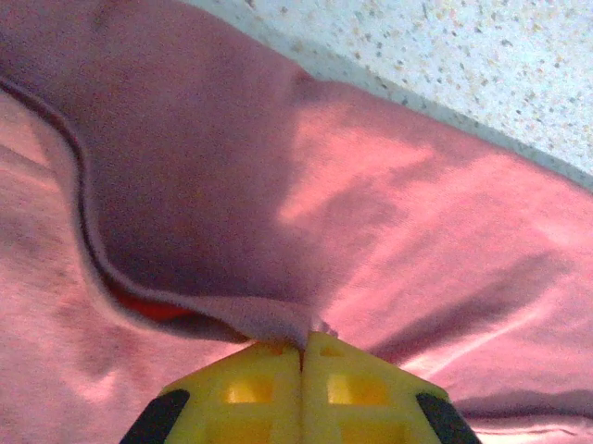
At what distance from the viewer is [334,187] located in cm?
12.9

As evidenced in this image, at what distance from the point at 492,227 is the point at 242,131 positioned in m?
0.120

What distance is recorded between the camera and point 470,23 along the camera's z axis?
14.1 centimetres

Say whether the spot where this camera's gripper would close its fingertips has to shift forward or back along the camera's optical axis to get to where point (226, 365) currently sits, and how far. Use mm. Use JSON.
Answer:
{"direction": "back", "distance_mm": 21}

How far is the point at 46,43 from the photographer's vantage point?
93 millimetres

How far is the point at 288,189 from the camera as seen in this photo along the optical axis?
0.401 ft

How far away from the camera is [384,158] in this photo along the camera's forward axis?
0.131m

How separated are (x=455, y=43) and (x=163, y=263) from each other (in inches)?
5.36

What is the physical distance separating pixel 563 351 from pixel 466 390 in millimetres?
66

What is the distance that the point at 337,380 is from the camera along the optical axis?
0.229 feet

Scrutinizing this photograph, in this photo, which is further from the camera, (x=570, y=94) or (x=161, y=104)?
(x=570, y=94)

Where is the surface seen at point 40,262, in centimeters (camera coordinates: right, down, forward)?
(-7.2, 1.1, 10.0)

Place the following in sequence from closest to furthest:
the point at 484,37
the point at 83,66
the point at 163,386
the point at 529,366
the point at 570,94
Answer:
the point at 83,66 → the point at 163,386 → the point at 484,37 → the point at 570,94 → the point at 529,366

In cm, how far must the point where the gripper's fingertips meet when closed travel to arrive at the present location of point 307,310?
3.7

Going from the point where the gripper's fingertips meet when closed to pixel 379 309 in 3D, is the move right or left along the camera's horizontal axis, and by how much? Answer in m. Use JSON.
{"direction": "right", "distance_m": 0.033}

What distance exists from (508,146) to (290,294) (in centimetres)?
12.0

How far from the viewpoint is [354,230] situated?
13.5 centimetres

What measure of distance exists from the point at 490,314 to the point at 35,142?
186 millimetres

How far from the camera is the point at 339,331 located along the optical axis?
143 millimetres

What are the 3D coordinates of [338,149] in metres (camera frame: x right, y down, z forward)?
(0.014, -0.025, 0.124)

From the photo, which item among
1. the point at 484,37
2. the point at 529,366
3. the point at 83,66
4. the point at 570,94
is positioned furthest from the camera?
the point at 529,366

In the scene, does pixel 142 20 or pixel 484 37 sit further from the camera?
pixel 484 37

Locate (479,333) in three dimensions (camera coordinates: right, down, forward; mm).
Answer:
(83, 51, 163)

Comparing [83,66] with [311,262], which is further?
[311,262]

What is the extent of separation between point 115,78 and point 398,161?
0.096 meters

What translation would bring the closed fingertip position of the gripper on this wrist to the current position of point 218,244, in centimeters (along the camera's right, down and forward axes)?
(-2.7, -2.7, 2.5)

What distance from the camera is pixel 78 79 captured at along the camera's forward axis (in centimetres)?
9.7
